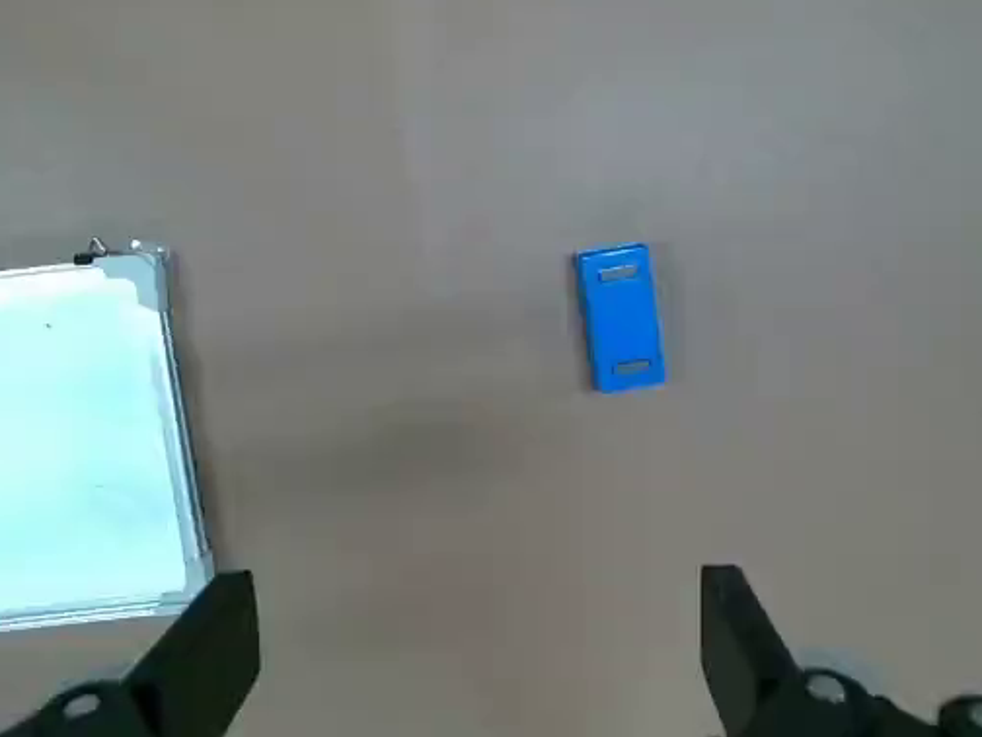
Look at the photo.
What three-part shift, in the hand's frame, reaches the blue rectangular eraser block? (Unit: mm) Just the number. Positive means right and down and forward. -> [+71, -31, +415]
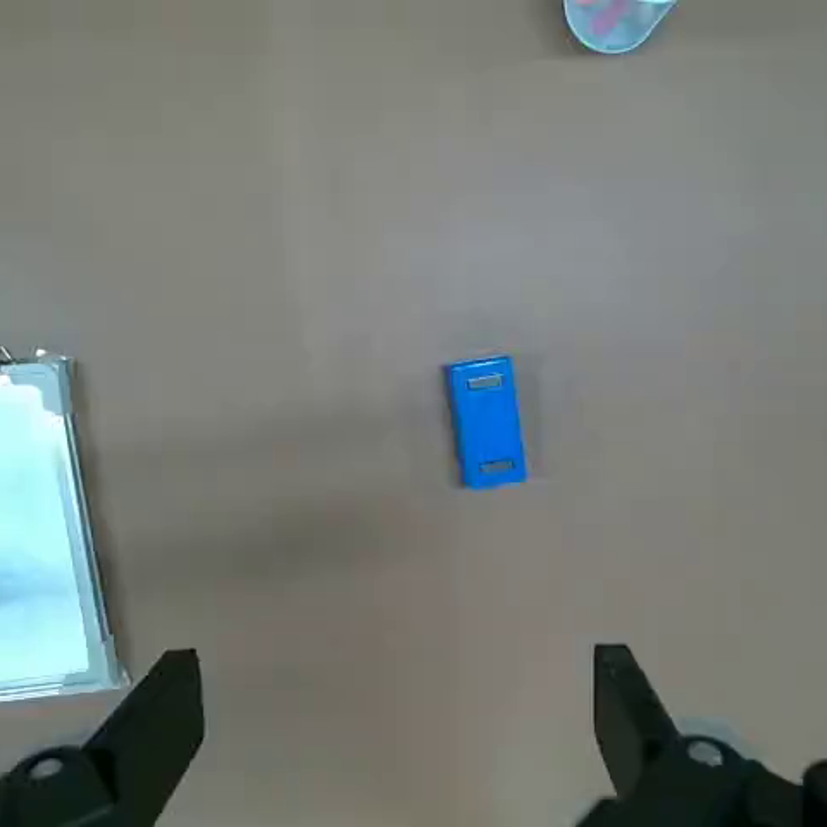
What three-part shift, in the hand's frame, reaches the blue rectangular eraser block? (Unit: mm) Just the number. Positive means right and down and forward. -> [+42, -35, +408]
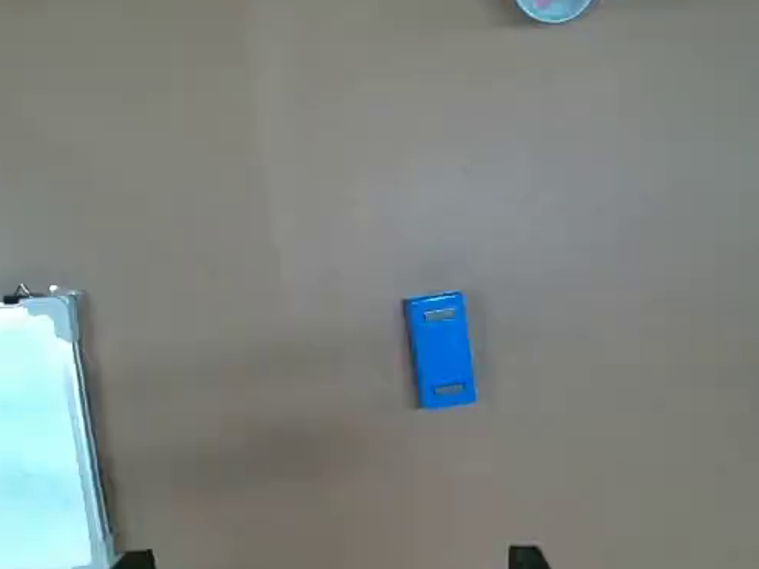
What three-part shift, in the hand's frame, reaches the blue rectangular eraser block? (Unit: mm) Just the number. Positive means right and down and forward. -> [+68, -31, +413]
